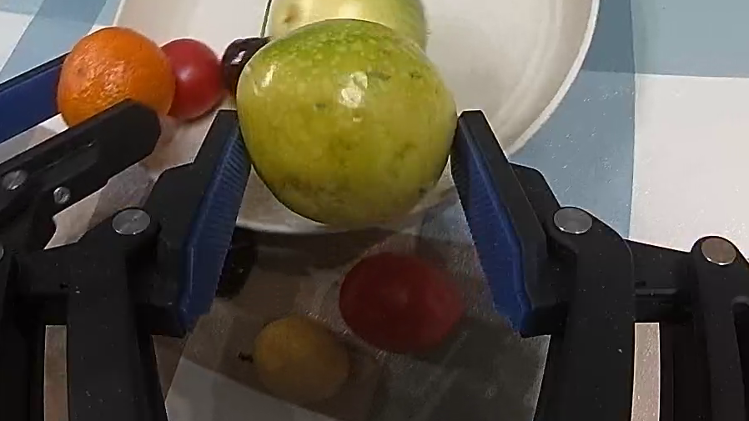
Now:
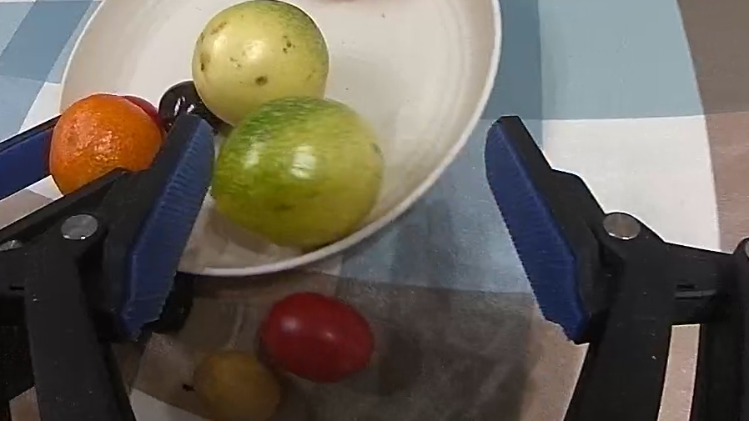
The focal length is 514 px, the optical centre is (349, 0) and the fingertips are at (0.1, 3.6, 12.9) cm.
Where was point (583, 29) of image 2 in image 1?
out of view
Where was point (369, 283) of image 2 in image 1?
[453, 243]
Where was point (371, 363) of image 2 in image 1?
[452, 331]
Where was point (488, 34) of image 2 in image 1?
out of view
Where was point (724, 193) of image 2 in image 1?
out of view
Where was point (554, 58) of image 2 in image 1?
[644, 11]
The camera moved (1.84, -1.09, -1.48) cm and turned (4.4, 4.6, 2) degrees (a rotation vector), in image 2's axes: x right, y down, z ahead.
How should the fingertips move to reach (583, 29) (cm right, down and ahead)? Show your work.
Match in image 1: out of view, so can't triangulate
Estimated depth ≈ 22.1 cm
Right of the camera ≈ 10.8 cm
Down from the camera ≈ 1.4 cm
Offset = (right, down, depth) - fingertips = (10.8, 1.4, 22.1) - (0.1, 3.6, 12.9) = (10.7, -2.2, 9.2) cm
Between the fingers? no
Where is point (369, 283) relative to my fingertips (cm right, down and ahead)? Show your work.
Match in image 1: (453, 243)
Lens distortion: too large to triangulate
Estimated depth ≈ 16.9 cm
Right of the camera ≈ 0.7 cm
Down from the camera ≈ 10.5 cm
Offset = (right, down, depth) - fingertips = (0.7, 10.5, 16.9) - (0.1, 3.6, 12.9) = (0.6, 6.9, 4.0) cm
Between the fingers? no
